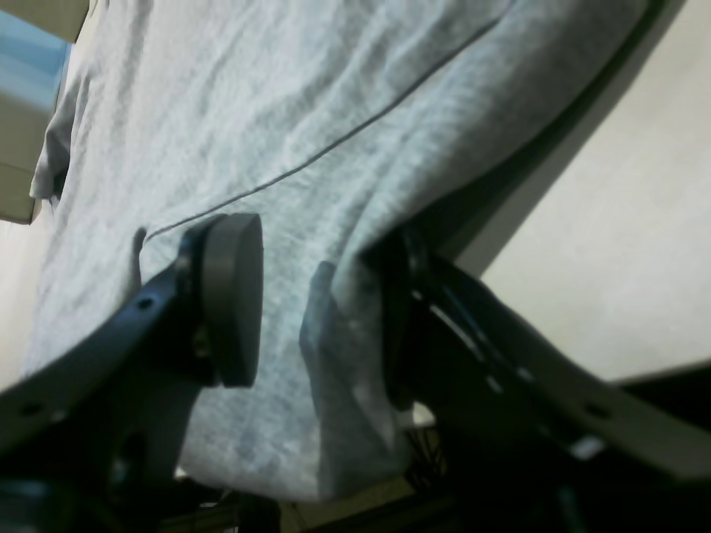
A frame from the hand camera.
The camera sees the surface at x=680, y=339 at a depth of 8.2 centimeters.
The camera sees the surface at x=552, y=214 at a depth of 9.9 centimeters.
Relative to the camera, the surface at x=601, y=342 sits at a depth of 8.9 centimeters.
From the lens, the surface at x=615, y=205 is about 9.1 centimeters away.
The distance from the camera to the surface at x=667, y=188 comes out to 8.6 centimeters.
The camera is separated from the surface at x=584, y=198 by 9.5 centimeters.
The picture puts the surface at x=567, y=329 at a depth of 9.3 centimeters.
